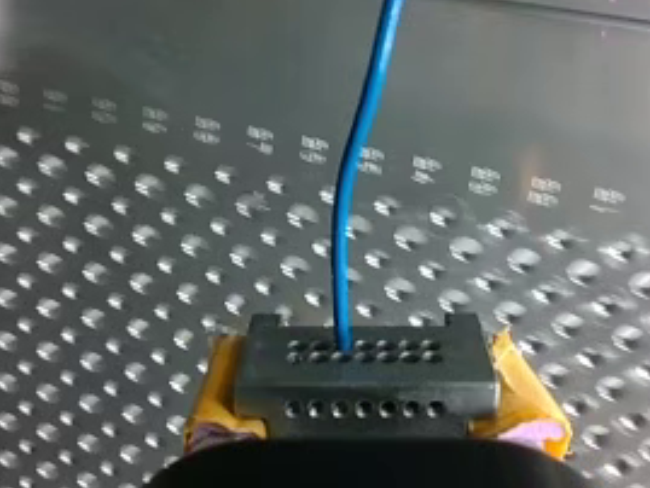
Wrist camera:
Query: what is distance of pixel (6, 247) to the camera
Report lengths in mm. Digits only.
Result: 302
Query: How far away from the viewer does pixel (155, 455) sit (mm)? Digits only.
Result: 311
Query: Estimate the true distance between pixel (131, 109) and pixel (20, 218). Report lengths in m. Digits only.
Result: 0.068
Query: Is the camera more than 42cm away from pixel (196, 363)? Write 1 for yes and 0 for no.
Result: 0
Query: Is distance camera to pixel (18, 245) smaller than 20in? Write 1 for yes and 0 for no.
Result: 1
